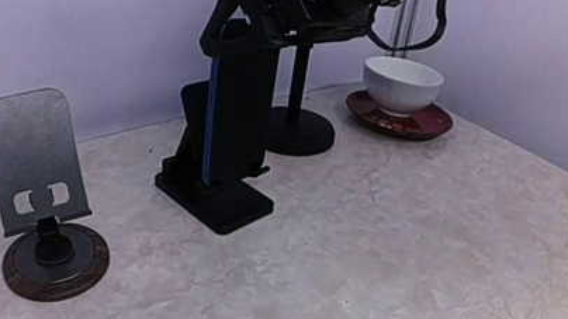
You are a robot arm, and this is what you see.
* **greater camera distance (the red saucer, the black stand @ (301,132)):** the red saucer
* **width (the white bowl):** 4.2 inches
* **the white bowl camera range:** 26.2 inches
